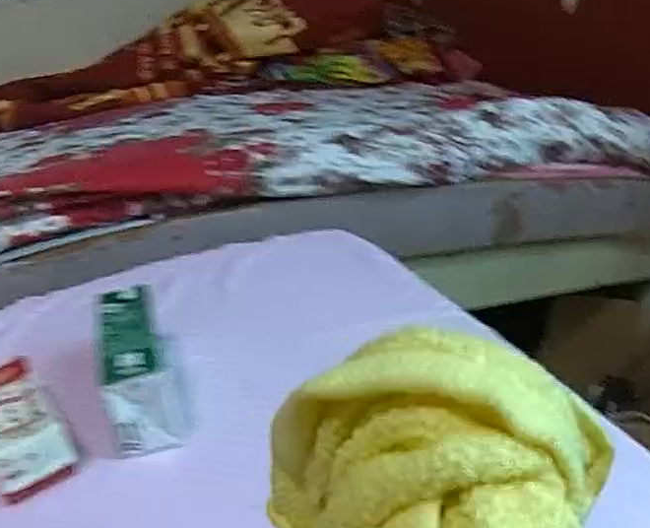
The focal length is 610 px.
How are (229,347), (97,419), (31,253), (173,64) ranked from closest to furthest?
(97,419) < (229,347) < (31,253) < (173,64)

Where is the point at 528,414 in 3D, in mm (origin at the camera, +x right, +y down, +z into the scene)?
(31, 23, 86)

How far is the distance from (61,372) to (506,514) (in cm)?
41.6

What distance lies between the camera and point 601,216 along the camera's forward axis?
35.86 inches

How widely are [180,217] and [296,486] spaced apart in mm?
575

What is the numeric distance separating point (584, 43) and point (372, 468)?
1.318m

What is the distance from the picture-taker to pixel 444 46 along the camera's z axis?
1565 mm

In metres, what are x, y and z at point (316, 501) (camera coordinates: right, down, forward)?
(-0.002, 0.042, 0.102)

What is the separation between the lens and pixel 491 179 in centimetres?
80.8

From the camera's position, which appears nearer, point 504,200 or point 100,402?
point 100,402

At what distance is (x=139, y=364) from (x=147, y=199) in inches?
13.98

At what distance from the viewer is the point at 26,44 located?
1740mm

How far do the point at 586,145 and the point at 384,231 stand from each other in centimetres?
38.4

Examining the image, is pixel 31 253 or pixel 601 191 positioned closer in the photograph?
pixel 31 253

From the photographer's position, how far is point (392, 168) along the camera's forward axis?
0.740 meters

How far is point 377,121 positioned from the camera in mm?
895

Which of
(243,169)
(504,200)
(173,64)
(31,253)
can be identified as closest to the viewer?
(31,253)

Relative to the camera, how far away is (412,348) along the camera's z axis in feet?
0.324

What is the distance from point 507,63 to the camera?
1.412m

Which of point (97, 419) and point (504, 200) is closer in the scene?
point (97, 419)

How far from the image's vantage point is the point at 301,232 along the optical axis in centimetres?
65.7

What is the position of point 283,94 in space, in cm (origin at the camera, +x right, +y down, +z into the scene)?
(-10.1, -37.8, 130.1)
